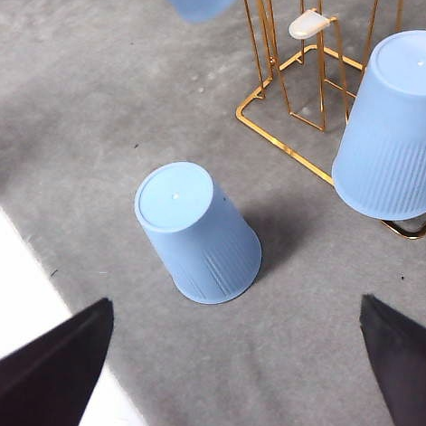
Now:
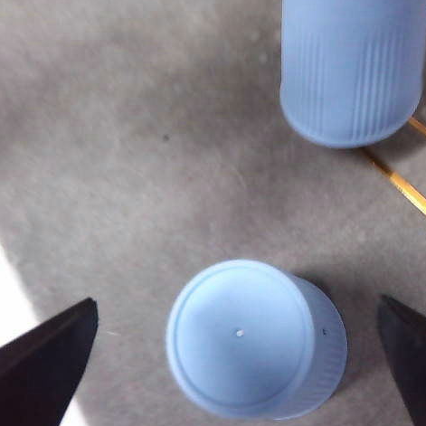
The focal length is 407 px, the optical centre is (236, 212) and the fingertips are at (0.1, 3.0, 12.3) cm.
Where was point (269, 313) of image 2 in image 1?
[191, 185]
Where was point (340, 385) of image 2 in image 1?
[258, 274]
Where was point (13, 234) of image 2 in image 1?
[25, 220]
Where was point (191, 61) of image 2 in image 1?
[152, 96]
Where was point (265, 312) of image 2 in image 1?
[189, 185]
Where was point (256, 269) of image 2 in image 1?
[185, 167]
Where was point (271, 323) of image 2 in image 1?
[192, 189]
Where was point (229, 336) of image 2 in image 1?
[169, 198]
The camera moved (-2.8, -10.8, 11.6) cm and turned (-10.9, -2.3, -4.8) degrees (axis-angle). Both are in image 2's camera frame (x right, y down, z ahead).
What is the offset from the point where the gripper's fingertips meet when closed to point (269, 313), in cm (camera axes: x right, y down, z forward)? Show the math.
In image 1: (191, 185)
Lens distortion: small
With the camera's turn undone = (191, 185) rotated by (10.9, 2.3, 4.8) degrees = (212, 102)
Shift in y = 102 - 313 = -211 px
Pixels from centre = 102 - 212 = -110 px
Depth = (focal length * move down - pixels from centre * move ahead) / shift = (407 * (-10.8) - (-110) * 11.6) / (-211) = (-4395.6 - (-1276)) / (-211) = -3119.6 / (-211) = 14.8 cm
Right of the camera = (x - centre x) * depth / focal length = (269 - 236) * 14.8 / 407 = 1.2 cm
Down from the camera = (y - centre y) * depth / focal length = (313 - 212) * 14.8 / 407 = 3.7 cm
From the fingertips = (right, down, depth) - fingertips = (1.2, 3.7, 14.8) - (0.1, 3.0, 12.3) = (1.1, 0.7, 2.5) cm
Would the fingertips close on that exact spot? no
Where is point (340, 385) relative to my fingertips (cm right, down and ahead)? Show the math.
In image 1: (258, 274)
Lens distortion: small
With the camera's turn undone = (258, 274) rotated by (10.9, 2.3, 4.8) degrees = (272, 199)
Shift in y = 199 - 385 = -186 px
Pixels from centre = 199 - 212 = -13 px
Depth = (focal length * move down - pixels from centre * move ahead) / shift = (407 * (-10.8) - (-13) * 11.6) / (-186) = (-4395.6 - (-150.8)) / (-186) = -4244.8 / (-186) = 22.8 cm
Right of the camera = (x - centre x) * depth / focal length = (340 - 236) * 22.8 / 407 = 5.8 cm
Down from the camera = (y - centre y) * depth / focal length = (385 - 212) * 22.8 / 407 = 9.7 cm
From the fingertips = (right, down, depth) - fingertips = (5.8, 9.7, 22.8) - (0.1, 3.0, 12.3) = (5.7, 6.7, 10.5) cm
Would the fingertips close on that exact spot? no
